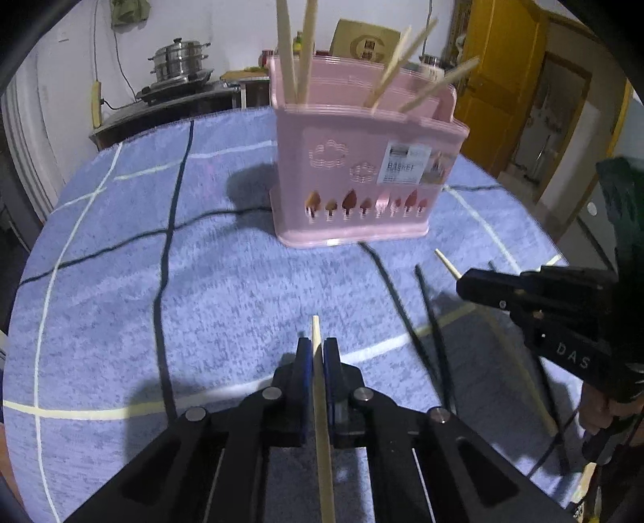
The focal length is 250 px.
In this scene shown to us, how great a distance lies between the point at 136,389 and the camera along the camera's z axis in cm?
11.3

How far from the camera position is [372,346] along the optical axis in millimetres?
150

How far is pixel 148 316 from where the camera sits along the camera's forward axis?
0.14 meters

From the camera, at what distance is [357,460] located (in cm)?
10.8

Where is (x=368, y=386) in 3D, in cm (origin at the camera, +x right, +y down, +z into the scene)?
(2.9, 6.2, 13.5)

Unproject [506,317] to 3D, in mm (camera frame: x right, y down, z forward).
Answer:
(165, 32, 170)

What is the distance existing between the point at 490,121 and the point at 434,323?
1797 mm

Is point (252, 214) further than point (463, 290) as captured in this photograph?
Yes

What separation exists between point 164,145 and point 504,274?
0.48 m

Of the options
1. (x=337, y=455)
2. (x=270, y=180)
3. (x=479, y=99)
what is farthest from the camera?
(x=479, y=99)

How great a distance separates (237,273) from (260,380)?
79 mm

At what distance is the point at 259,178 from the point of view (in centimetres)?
25.1

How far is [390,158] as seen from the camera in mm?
150

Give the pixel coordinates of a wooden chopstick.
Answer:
[322, 422]

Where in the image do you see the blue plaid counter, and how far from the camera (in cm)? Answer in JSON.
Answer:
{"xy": [160, 302], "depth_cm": 15.0}

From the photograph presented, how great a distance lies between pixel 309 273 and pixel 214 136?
1.026ft

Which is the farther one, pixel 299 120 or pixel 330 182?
pixel 330 182

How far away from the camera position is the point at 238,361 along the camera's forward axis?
0.445 feet

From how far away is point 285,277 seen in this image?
0.571ft
